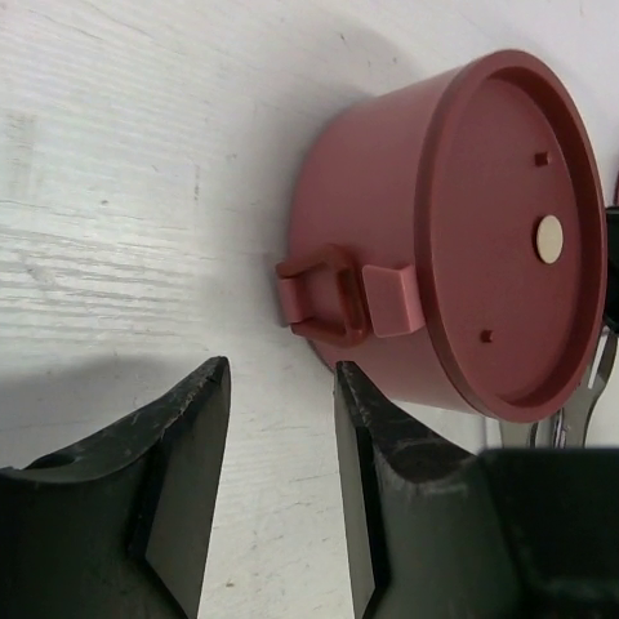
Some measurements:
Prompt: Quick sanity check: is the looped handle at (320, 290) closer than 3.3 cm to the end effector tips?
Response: No

